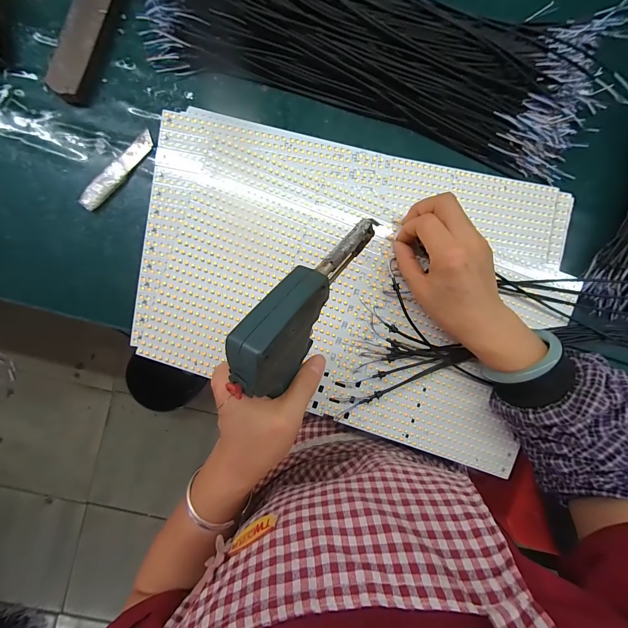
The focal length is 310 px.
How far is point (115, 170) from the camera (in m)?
0.33
